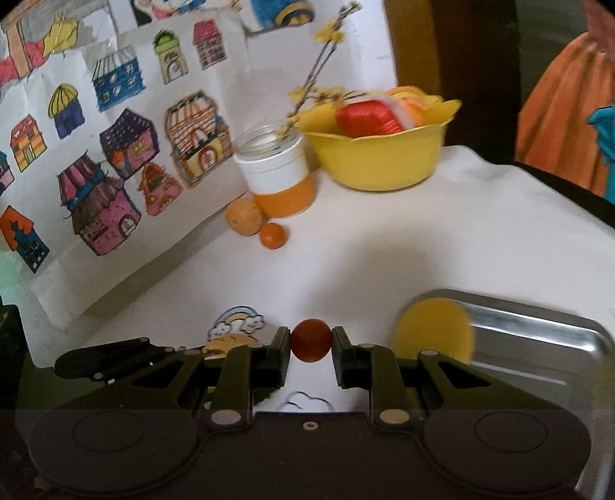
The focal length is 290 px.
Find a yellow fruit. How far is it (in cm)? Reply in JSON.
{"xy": [434, 332], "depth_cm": 16.6}
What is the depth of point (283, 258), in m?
0.316
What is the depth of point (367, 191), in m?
0.368
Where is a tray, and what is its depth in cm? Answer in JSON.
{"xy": [538, 339], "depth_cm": 17.1}
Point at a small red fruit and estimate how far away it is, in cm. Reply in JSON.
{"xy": [310, 340], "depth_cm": 13.7}
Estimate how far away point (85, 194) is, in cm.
22.5
